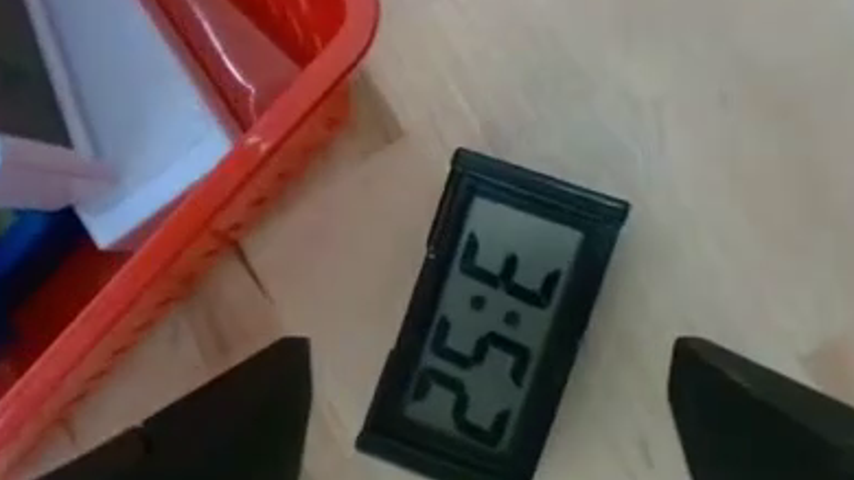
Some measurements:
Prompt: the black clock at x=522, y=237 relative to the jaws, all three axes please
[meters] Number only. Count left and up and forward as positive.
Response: (-0.007, 0.010, 0.031)

